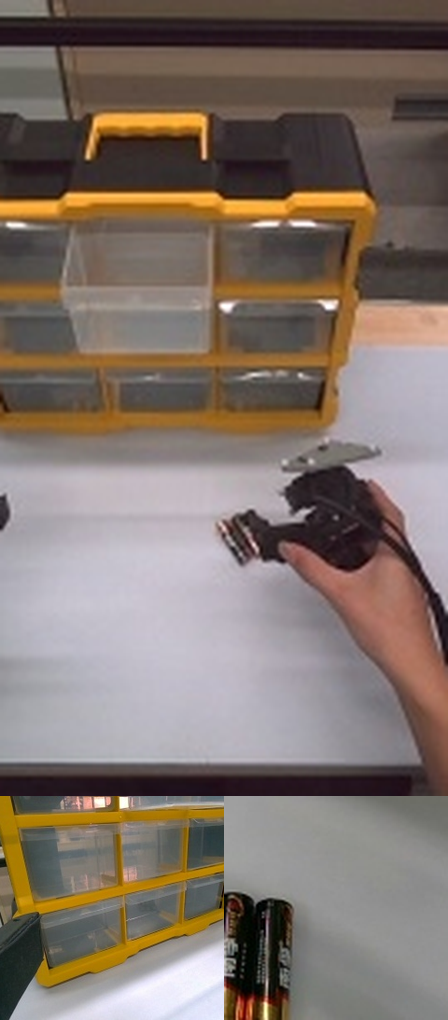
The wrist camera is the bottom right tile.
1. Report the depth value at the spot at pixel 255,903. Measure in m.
0.157 metres
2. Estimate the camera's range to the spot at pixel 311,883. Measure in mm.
170 millimetres
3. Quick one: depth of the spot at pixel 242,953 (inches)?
5.7 inches
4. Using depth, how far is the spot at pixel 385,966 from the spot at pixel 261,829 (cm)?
7.6 centimetres
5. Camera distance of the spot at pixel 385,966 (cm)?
15.8 centimetres
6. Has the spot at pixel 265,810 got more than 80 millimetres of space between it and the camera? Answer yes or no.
Yes
